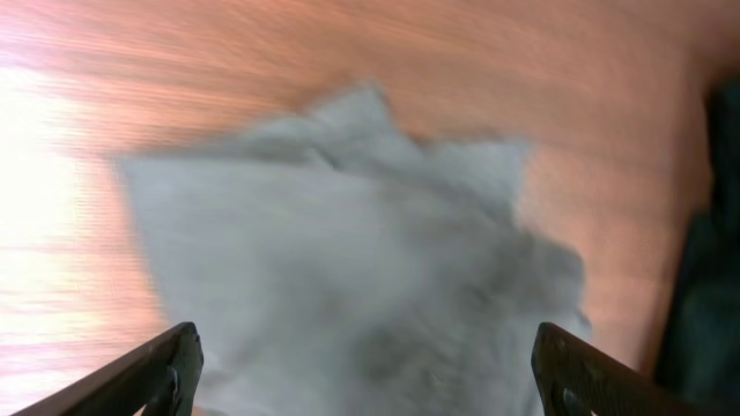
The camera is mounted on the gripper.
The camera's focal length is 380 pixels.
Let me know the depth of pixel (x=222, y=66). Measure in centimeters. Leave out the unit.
22.1
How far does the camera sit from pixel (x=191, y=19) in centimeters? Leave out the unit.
21.3
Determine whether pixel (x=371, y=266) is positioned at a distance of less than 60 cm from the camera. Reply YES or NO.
YES
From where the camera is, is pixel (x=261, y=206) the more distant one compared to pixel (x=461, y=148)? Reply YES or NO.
NO
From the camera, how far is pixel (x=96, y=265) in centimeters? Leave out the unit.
20.8
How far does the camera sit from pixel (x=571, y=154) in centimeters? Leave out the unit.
32.5
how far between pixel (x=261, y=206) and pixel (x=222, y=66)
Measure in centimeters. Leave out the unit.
8.6
